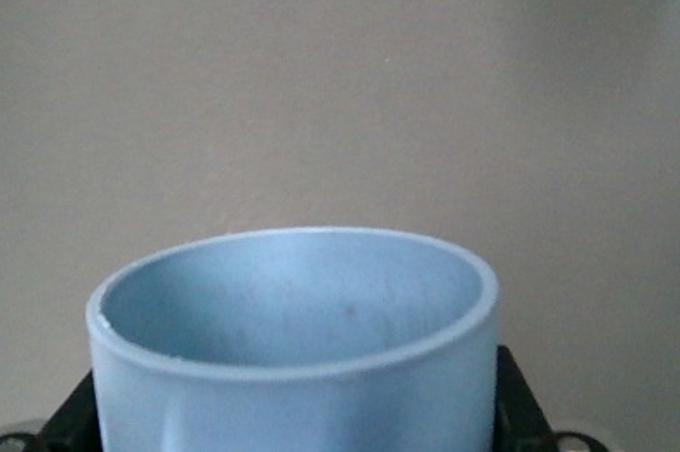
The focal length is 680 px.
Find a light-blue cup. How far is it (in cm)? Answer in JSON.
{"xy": [294, 378], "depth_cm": 9.5}
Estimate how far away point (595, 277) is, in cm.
38.4
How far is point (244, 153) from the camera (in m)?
0.388
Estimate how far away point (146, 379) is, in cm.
10.3
